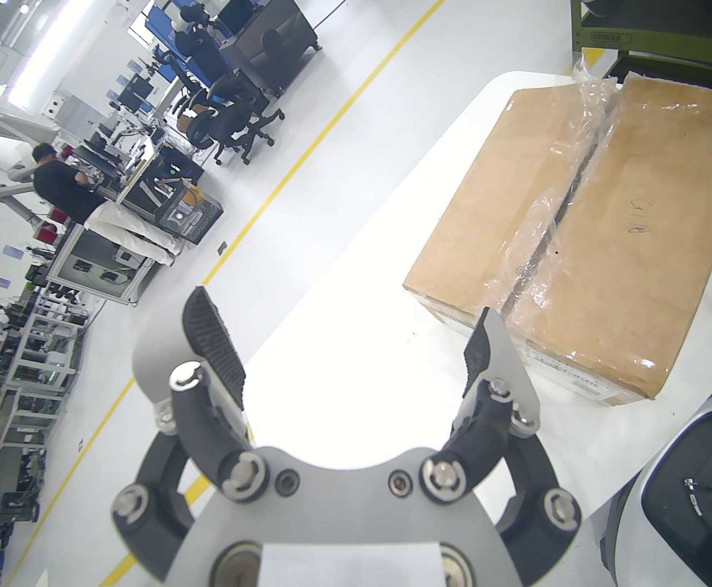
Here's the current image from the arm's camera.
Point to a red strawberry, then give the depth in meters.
no red strawberry in view
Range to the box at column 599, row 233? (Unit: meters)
0.2
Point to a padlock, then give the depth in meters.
not in this picture
